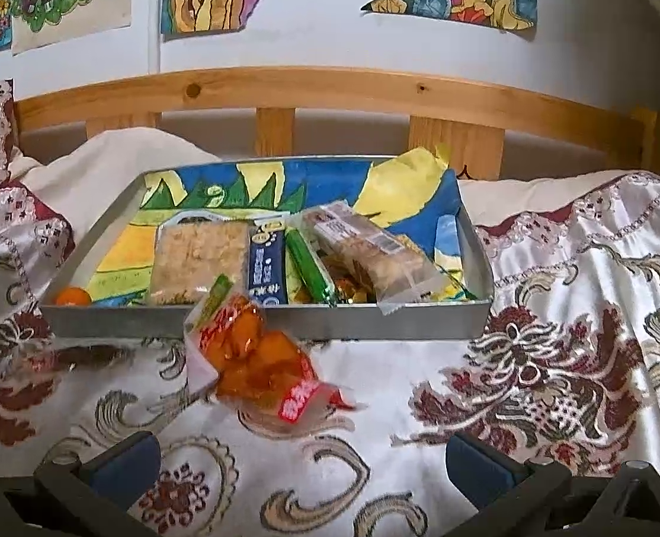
**Tell me: pixel (396, 43) or pixel (614, 407), which is nearer the camera?**
Pixel (614, 407).

**Tell me if pixel (487, 41) is beyond 700 mm from the camera. True or false?**
False.

**How far is pixel (487, 41) located from pixel (358, 17)?**
175 mm.

**If you measured straight from pixel (467, 180) to pixel (463, 107) with a ruler, what would you get?**
92 mm.

**Between pixel (396, 43) and pixel (496, 472), how far is it?**
572 mm.

